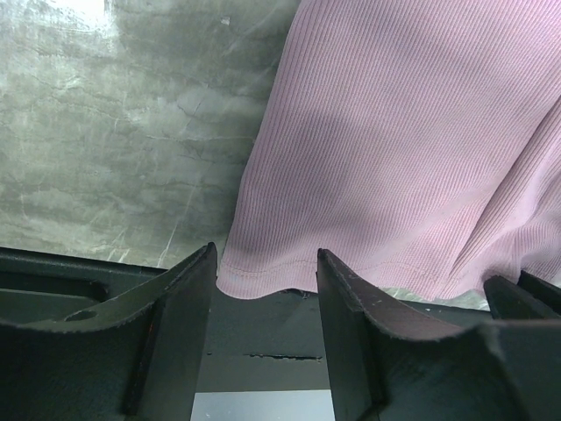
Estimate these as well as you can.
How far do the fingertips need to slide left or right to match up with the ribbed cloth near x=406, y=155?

6.0 cm to the right

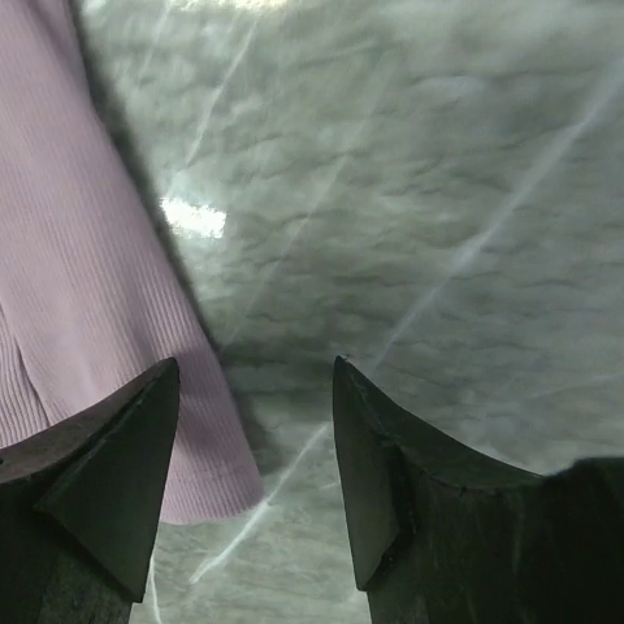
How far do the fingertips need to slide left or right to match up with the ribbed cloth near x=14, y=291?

7.2 cm to the left

